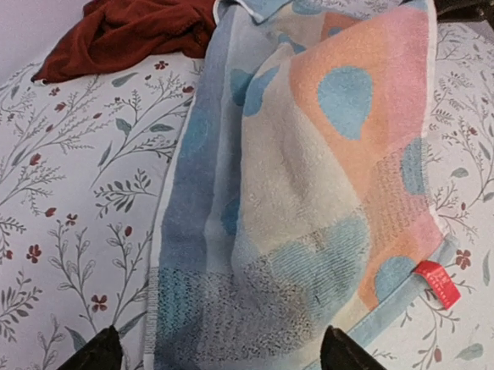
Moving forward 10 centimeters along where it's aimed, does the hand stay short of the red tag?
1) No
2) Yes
1
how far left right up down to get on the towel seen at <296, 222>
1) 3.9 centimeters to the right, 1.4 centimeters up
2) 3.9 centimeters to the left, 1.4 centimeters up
1
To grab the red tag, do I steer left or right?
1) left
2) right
2
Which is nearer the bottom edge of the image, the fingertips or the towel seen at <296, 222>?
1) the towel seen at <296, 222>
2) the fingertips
2
